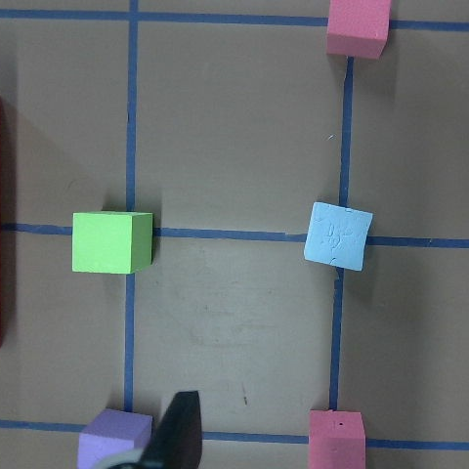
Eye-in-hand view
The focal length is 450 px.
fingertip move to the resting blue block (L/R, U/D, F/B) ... Right 2.6 cm, up 3.2 cm and forward 30.6 cm.
